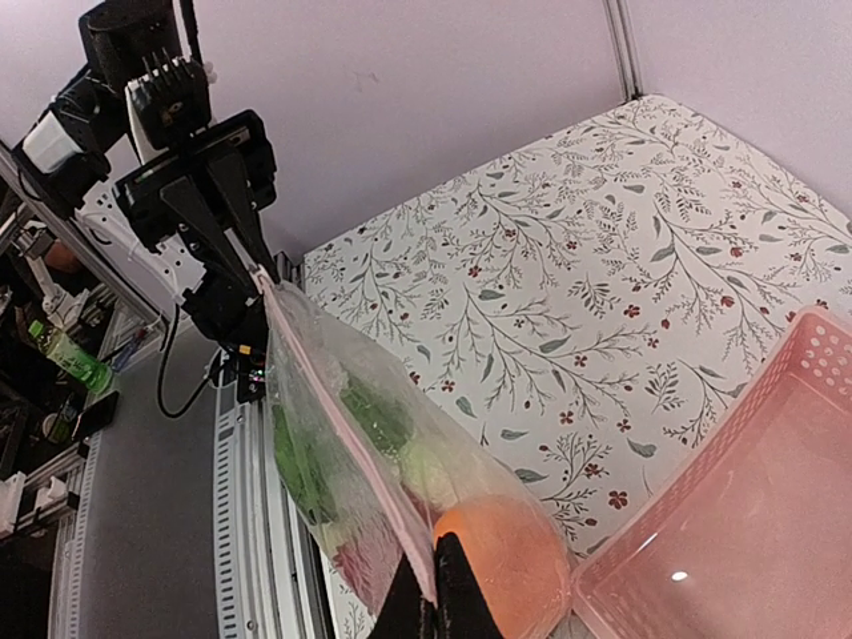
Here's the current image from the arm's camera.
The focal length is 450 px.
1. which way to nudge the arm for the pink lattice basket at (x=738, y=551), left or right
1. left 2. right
2
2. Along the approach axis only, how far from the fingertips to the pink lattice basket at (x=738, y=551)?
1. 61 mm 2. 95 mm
2
